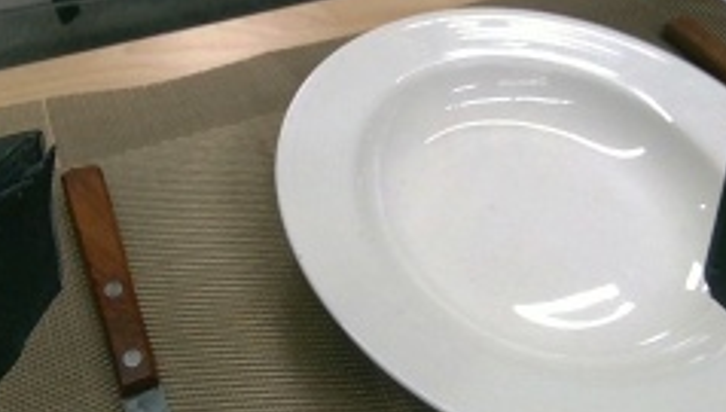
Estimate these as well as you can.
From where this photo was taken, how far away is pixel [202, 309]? About 0.246 m from the camera.
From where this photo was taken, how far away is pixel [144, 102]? About 0.311 m from the camera.
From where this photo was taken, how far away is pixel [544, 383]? About 0.215 m from the camera.
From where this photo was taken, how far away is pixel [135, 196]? About 0.273 m from the camera.
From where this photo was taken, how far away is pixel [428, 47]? About 0.305 m from the camera.
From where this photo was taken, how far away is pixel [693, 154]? About 0.293 m from the camera.
